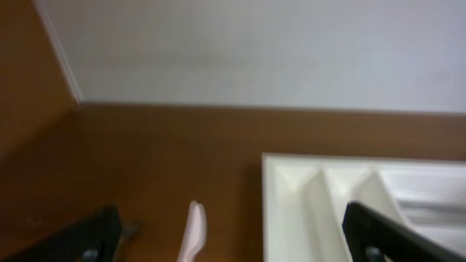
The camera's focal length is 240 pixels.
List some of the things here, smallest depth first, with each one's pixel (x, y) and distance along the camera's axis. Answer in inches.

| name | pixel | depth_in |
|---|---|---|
| white plastic utensil | [195, 233] | 12.9 |
| white plastic tray | [306, 199] | 14.8 |

